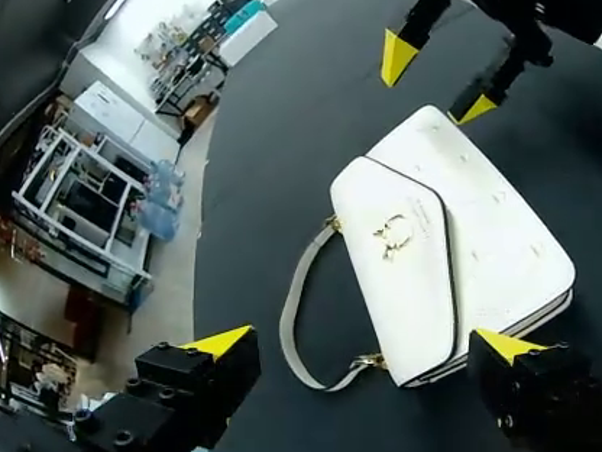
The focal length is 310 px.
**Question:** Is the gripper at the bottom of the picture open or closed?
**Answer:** It is open, with its two fingers spread wide apart.

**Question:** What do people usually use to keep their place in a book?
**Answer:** A bookmark

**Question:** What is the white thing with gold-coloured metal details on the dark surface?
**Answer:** It is a handbag.

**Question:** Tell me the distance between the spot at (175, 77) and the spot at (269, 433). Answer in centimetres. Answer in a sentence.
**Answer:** The actual distance between the spot at (175, 77) and the spot at (269, 433) is close to 583.3 centimeters.

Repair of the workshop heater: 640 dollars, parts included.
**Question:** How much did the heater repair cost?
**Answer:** 640 dollars

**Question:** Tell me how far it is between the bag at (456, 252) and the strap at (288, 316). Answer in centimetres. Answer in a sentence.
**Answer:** The estimated distance from the strap at (288, 316) to the bag at (456, 252) is 19.9 centimeters.

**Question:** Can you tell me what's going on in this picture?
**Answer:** A white handbag lies on a dark table between yellow-tipped robot grippers, with a cluttered room in the background.

